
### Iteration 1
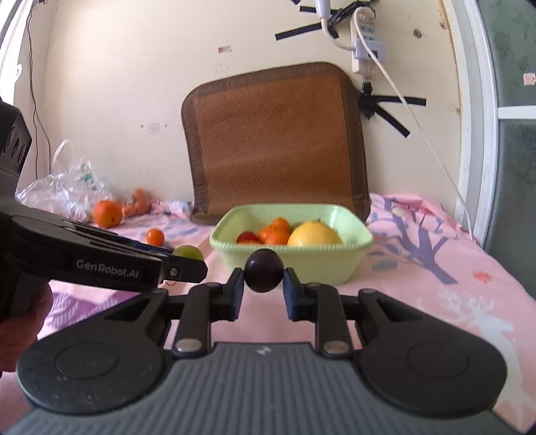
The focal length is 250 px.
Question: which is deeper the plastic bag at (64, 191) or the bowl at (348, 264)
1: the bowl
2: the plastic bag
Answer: 2

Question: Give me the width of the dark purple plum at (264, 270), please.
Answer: 0.9 inches


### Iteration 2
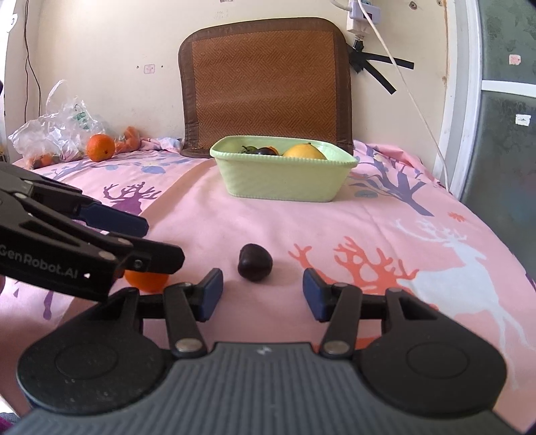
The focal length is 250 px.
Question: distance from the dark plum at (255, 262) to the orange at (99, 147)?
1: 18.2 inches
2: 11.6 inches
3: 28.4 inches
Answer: 1

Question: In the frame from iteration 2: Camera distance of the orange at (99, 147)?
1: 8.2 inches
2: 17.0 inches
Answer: 2

